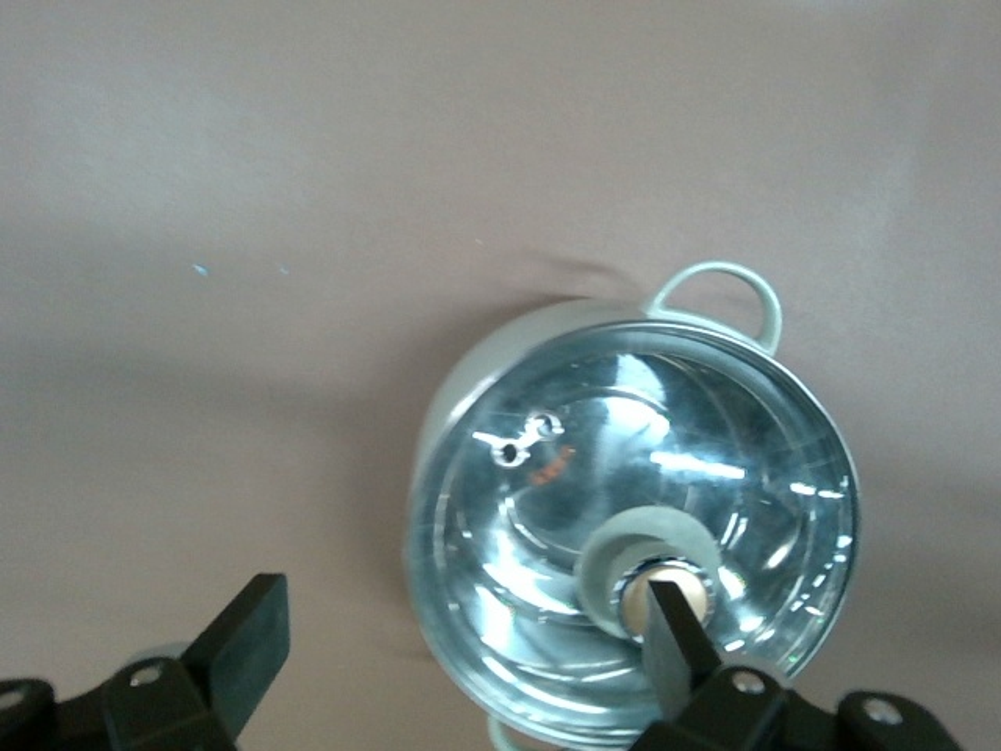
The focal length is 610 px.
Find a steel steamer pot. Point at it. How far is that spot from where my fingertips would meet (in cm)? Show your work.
Where the fingertips would meet: at (467, 611), depth: about 16.4 cm
Steel steamer pot: at (610, 446), depth: about 41.2 cm
Ahead = object depth - fingertip depth = 41.2 - 16.4 = 24.8 cm
Right of the fingertips: about 8.2 cm
Down from the fingertips: about -1.8 cm
Straight-line distance = sqrt(ahead^2 + right^2 + down^2) = sqrt(24.8^2 + 8.2^2 + (-1.8)^2) = 26.2 cm
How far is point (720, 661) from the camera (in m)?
0.12
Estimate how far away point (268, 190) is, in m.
0.40
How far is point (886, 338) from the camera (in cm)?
44.4
